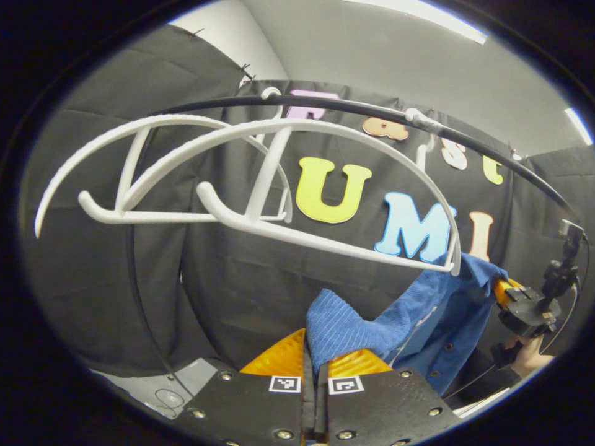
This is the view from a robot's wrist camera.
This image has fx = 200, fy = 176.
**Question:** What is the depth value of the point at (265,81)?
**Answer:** 959 millimeters

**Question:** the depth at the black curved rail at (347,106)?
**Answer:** 185 millimeters

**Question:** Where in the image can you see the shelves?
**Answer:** I can't see the shelves here.

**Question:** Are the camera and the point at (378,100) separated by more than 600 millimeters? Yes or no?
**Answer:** yes

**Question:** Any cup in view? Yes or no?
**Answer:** no

